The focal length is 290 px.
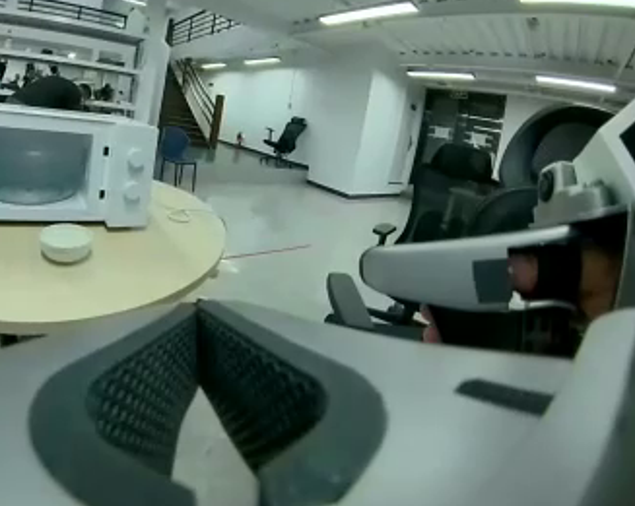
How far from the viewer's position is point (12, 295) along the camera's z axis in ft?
0.967

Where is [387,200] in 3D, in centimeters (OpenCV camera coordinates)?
(143.8, -100.7, 629.0)

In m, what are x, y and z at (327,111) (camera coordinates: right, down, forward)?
(0.317, -2.596, 5.300)

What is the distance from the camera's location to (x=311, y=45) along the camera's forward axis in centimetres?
464.5

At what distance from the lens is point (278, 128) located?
578.4cm

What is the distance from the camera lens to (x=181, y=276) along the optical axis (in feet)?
1.749

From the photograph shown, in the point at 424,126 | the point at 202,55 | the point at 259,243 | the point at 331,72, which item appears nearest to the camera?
the point at 259,243

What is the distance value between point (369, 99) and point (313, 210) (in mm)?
2298

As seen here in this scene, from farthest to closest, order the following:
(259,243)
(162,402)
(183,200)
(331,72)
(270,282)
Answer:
(331,72), (259,243), (270,282), (183,200), (162,402)

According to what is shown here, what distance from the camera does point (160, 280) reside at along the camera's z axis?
49.5 cm

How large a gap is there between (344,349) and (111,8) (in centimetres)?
526.1

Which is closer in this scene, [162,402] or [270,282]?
[162,402]

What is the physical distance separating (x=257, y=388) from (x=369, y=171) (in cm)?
582.4

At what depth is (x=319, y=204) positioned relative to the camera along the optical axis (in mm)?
4709

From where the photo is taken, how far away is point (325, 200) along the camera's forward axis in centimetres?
505.7

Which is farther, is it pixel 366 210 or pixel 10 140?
pixel 366 210

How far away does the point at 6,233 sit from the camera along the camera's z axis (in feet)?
1.263

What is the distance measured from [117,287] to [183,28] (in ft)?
19.194

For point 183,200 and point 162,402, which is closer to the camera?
point 162,402

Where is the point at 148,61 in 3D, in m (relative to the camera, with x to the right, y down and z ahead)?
(-1.931, -2.308, 2.627)

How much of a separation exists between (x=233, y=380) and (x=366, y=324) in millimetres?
689

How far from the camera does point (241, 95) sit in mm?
5053

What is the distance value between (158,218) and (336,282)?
53.6cm
